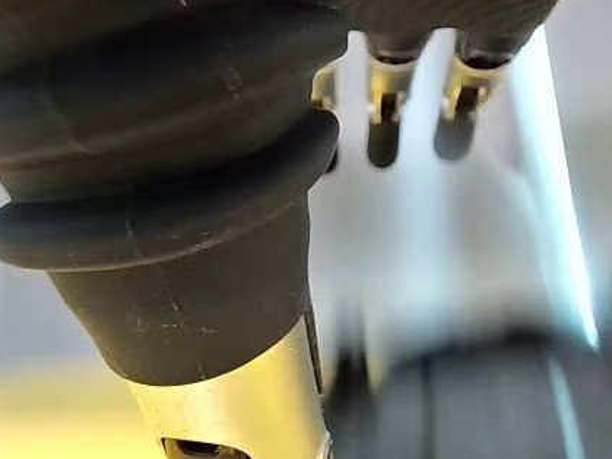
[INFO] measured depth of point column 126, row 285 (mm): 58
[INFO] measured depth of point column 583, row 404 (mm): 172
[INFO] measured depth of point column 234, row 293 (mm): 61
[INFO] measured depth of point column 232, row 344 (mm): 66
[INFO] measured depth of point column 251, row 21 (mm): 50
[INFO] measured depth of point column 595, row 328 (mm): 197
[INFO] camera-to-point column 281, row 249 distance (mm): 63
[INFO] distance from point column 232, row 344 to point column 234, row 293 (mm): 9
